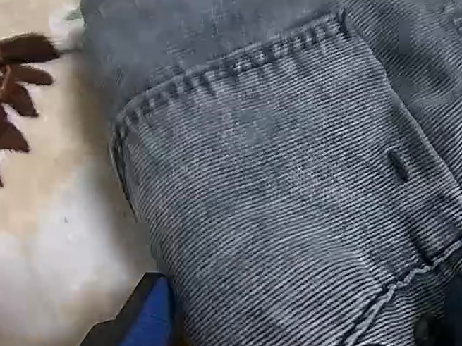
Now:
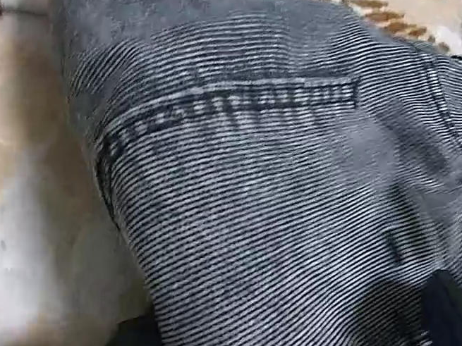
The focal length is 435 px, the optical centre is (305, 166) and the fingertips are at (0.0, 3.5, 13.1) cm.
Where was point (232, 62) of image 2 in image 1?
[207, 47]
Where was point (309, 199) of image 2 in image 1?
[289, 135]
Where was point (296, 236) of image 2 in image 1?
[276, 168]
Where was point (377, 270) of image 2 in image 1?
[377, 189]
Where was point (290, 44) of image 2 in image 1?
[272, 14]
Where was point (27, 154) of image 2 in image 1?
[87, 153]
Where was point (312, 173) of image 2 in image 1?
[293, 113]
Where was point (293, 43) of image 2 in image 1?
[275, 12]
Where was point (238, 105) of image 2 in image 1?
[214, 77]
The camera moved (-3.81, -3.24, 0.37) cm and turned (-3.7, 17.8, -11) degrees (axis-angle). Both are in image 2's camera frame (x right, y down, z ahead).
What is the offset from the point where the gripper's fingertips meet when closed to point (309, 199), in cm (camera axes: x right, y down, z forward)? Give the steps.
In image 1: (289, 135)
Lens distortion: small
Without the rotation = (289, 135) rotated by (3.7, -17.8, 11) degrees = (157, 88)
Parallax in x = 157 − 309 = -152 px
Pixels from centre = 157 − 305 = -148 px
Depth = (focal length × move right − pixels from centre × move ahead) / parallax = (435 × (-3.81) − (-148) × 0.37) / (-152) = (-1657.35 − (-54.76)) / (-152) = -1602.59 / (-152) = 10.5 cm
Right of the camera = (x − centre x) × depth / focal length = (309 − 305) × 10.5 / 435 = 0.1 cm
Down from the camera = (y − centre y) × depth / focal length = (199 − 166) × 10.5 / 435 = 0.8 cm
Offset = (right, down, depth) − fingertips = (0.1, 0.8, 10.5) − (0.0, 3.5, 13.1) = (0.1, -2.7, -2.6) cm
Would closing now pinch that exact spot? no
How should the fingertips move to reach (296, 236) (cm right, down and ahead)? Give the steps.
In image 1: (276, 168)
Lens distortion: small
Without the rotation = (276, 168) rotated by (3.7, -17.8, 11) degrees = (136, 119)
Parallax in x = 136 − 296 = -160 px
Pixels from centre = 136 − 305 = -169 px
Depth = (focal length × move right − pixels from centre × move ahead) / parallax = (435 × (-3.81) − (-169) × 0.37) / (-160) = (-1657.35 − (-62.53)) / (-160) = -1594.82 / (-160) = 10.0 cm
Right of the camera = (x − centre x) × depth / focal length = (296 − 305) × 10.0 / 435 = -0.2 cm
Down from the camera = (y − centre y) × depth / focal length = (236 − 166) × 10.0 / 435 = 1.6 cm
Offset = (right, down, depth) − fingertips = (-0.2, 1.6, 10.0) − (0.0, 3.5, 13.1) = (-0.2, -1.9, -3.1) cm
Would closing now pinch that exact spot? no
